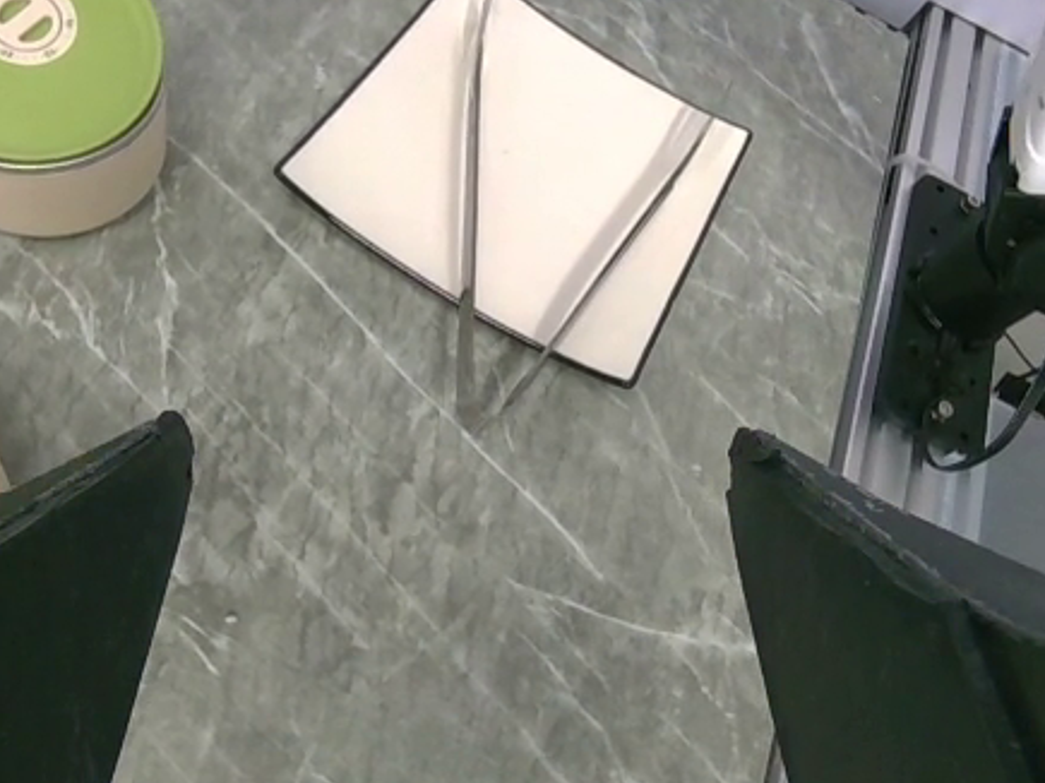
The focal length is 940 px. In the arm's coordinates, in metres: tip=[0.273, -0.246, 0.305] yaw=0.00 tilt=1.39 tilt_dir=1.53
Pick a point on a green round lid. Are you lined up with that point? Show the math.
Green round lid: pixel (13, 30)
Going straight down, the gripper lands at: (303, 698)
Offset right in the picture ≈ -0.165 m
Offset up in the picture ≈ 0.259 m
Picture right, in the arm's axes = (cos(yaw), sin(yaw)) = (cos(0.00), sin(0.00)) = (1.000, 0.000)
Picture up, in the arm's axes = (-sin(yaw), cos(yaw)) = (0.000, 1.000)
Move = offset right × picture right + offset up × picture up = -0.165 × (1.000, 0.000) + 0.259 × (0.000, 1.000) = (-0.165, 0.259) m
Target = tip + move = (0.273, -0.246) + (-0.165, 0.259) = (0.108, 0.013) m
Length of the move = √((-0.165)² + 0.259²) = 0.307 m
Lined up (within 0.02 m)? 0.307 ≥ 0.02, so no
